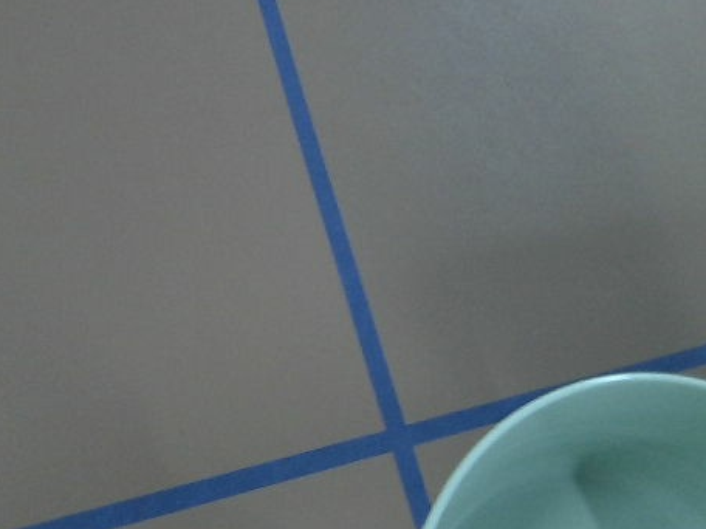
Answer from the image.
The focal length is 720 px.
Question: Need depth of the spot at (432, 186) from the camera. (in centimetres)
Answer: 37.8

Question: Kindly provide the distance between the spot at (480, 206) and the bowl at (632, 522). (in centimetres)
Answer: 20.1

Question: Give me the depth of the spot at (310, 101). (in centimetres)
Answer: 37.8

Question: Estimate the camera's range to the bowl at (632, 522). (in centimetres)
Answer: 21.0

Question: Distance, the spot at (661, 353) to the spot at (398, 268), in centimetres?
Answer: 14.6

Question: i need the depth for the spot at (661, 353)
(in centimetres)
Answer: 37.6

